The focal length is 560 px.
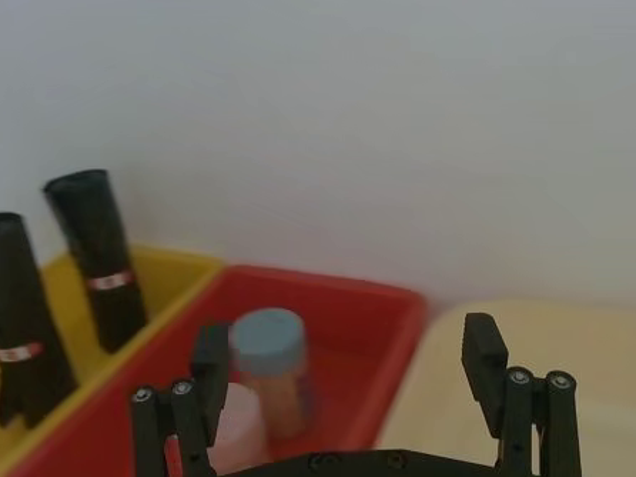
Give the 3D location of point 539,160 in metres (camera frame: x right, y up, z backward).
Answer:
(0.139, 0.049, -0.347)

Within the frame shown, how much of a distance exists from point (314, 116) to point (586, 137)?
0.589ft

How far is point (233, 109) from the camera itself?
425 millimetres

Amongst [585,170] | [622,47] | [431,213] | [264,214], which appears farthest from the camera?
[264,214]

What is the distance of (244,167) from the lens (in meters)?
0.45

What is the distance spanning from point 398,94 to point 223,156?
0.516ft

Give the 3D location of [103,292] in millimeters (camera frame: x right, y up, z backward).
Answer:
(-178, -44, -467)

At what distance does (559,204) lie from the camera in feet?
1.16

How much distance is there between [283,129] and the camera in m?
0.41

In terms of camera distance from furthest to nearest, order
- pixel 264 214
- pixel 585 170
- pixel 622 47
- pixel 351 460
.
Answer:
pixel 264 214
pixel 585 170
pixel 622 47
pixel 351 460

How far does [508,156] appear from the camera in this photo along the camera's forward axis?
354 mm

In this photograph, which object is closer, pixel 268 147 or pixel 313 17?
pixel 313 17

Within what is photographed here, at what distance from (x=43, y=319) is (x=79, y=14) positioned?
23.9cm

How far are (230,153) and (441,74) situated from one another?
0.594 feet

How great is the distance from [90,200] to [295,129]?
168 mm

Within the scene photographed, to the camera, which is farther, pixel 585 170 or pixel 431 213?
pixel 431 213

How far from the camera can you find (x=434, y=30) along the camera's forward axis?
33.6 centimetres

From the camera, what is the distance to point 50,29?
459mm

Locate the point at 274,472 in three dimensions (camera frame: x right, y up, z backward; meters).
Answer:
(-0.008, -0.046, -0.112)

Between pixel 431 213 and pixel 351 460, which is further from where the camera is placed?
pixel 431 213

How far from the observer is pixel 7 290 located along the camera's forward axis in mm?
378

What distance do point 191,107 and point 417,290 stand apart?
0.23m

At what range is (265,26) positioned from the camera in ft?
1.25
